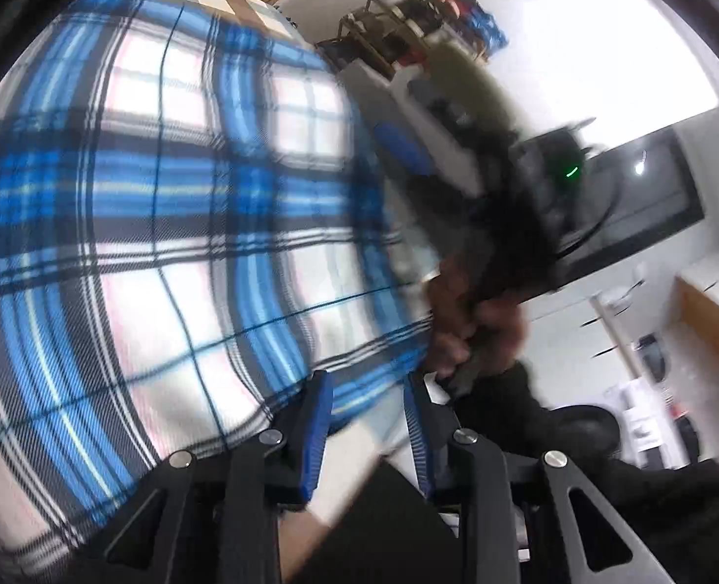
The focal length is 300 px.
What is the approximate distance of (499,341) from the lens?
0.763 feet

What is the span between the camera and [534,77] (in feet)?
3.09

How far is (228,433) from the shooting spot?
106mm

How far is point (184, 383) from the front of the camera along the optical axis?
3.91 inches

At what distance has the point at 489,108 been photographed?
30.1 cm

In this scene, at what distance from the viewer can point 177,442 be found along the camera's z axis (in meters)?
0.09

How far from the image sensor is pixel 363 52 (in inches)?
42.11

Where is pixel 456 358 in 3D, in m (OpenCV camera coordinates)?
(0.079, 0.054, 0.234)

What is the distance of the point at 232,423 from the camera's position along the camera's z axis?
108 millimetres

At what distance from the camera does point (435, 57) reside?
319 millimetres
